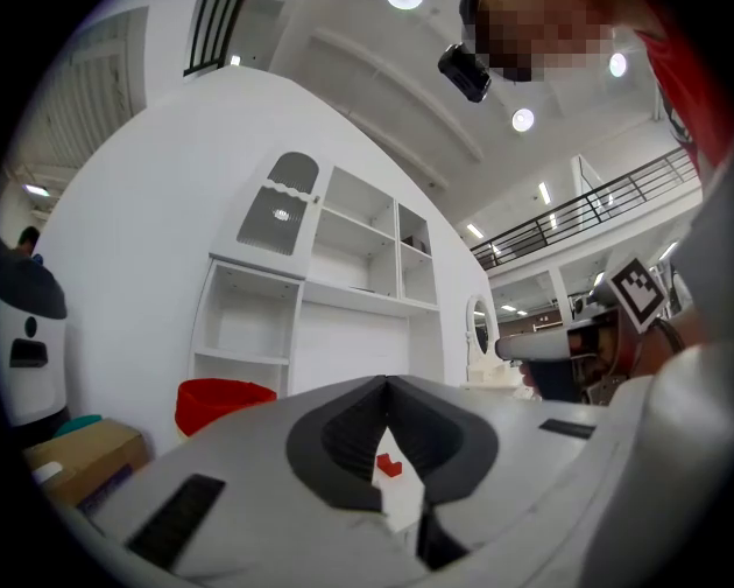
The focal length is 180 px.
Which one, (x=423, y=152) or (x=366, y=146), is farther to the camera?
(x=423, y=152)

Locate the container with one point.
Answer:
(221, 401)

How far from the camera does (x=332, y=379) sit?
28.49 inches

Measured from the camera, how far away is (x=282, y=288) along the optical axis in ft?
1.843

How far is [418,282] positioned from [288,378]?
83.7 centimetres

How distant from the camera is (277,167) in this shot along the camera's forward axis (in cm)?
56.0

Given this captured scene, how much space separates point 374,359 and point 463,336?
942 millimetres

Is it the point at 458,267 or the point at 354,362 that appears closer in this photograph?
the point at 354,362

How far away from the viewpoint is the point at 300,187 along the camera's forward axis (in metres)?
0.594

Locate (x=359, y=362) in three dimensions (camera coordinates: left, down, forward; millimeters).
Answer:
(38, 329, 816)

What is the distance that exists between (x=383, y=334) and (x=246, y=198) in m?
0.854

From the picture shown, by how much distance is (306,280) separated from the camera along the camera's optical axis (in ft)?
1.772

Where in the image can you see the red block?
[390, 464]

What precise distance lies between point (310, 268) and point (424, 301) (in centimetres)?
63.0

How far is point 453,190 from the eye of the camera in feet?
13.540

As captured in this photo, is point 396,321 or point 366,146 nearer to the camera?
point 396,321

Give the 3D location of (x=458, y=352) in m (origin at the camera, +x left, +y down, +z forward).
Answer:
(-0.732, 0.478, 1.276)

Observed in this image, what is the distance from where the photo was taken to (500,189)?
3.302 metres

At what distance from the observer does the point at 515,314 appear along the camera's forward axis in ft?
15.350
